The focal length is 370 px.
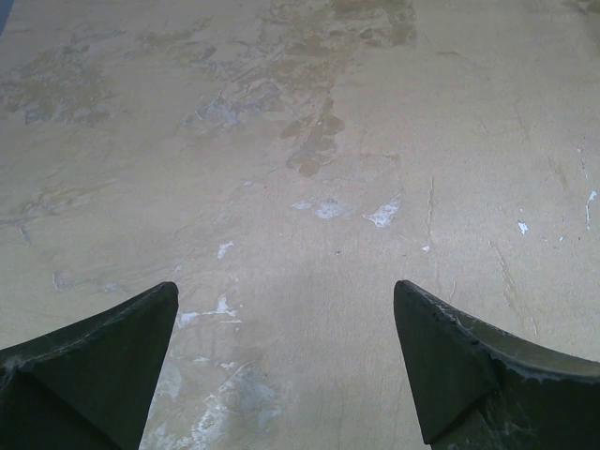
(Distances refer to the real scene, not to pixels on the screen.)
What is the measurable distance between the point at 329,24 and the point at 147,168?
8.10 inches

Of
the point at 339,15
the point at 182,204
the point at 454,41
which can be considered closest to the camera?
the point at 182,204

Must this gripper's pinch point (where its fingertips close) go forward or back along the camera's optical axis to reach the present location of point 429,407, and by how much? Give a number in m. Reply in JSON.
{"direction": "back", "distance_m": 0.040}

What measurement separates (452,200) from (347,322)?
0.355 feet

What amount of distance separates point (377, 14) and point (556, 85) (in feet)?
0.532

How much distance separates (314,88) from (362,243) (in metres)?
0.140

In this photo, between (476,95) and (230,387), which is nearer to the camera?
(230,387)

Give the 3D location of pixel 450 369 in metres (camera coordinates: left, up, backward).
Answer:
(-0.037, -0.036, -0.093)

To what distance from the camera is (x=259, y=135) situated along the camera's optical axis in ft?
0.911

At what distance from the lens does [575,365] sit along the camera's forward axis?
0.212ft

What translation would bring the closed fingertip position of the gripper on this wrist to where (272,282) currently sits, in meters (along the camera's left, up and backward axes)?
(0.012, -0.009, -0.078)

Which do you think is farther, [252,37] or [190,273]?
[252,37]

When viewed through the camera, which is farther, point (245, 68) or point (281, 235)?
point (245, 68)

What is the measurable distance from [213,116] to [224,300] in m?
0.150

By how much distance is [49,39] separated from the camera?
0.346 m

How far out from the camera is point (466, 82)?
28.7cm

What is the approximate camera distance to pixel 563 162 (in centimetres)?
25.0

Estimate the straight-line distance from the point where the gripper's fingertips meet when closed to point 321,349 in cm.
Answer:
7.6

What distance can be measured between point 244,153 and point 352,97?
97mm

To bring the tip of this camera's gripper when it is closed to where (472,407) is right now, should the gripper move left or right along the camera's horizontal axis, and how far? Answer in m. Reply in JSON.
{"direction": "right", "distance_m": 0.046}

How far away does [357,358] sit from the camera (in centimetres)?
20.4

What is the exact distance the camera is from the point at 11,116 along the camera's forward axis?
30.5 cm

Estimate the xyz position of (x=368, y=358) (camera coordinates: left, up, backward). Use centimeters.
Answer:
(-3.6, -7.3, -20.4)

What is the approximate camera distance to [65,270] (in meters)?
0.240

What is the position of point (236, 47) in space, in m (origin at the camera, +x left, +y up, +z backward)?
(0.061, 0.161, -0.323)

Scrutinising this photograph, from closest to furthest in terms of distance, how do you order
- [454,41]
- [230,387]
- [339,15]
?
[230,387]
[454,41]
[339,15]

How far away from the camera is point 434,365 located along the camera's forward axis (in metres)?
0.104
